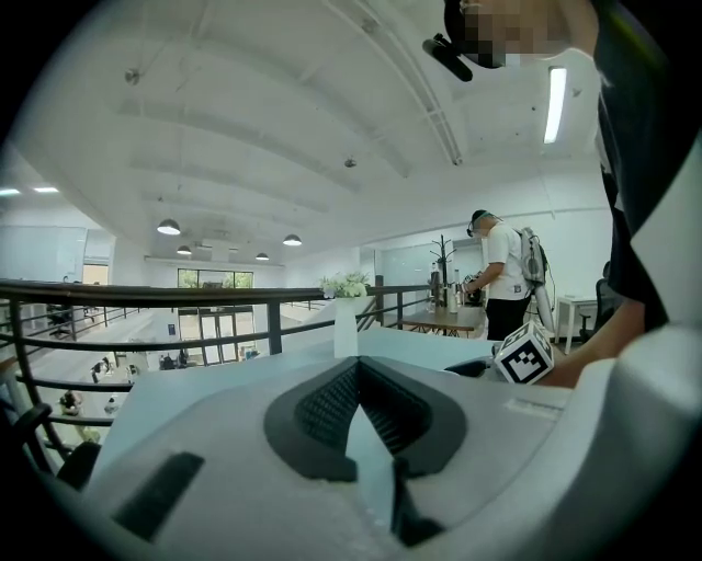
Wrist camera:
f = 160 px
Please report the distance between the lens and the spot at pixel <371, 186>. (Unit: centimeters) 410.0 centimeters.
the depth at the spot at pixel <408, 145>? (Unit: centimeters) 256.6 centimeters.
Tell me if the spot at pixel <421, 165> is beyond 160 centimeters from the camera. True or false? True.
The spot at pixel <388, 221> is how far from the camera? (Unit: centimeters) 378.1 centimeters.
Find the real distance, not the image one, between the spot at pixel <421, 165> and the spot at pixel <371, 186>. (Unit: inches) 56.2 inches.
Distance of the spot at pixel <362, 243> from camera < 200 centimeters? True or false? False.
